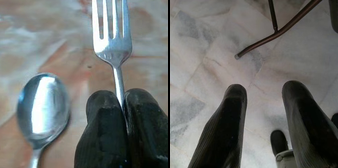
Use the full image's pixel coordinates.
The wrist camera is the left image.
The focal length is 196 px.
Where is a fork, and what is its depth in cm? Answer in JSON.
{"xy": [111, 41], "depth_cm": 13.5}
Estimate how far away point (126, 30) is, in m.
0.139
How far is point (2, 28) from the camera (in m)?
0.237
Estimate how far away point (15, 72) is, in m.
0.190
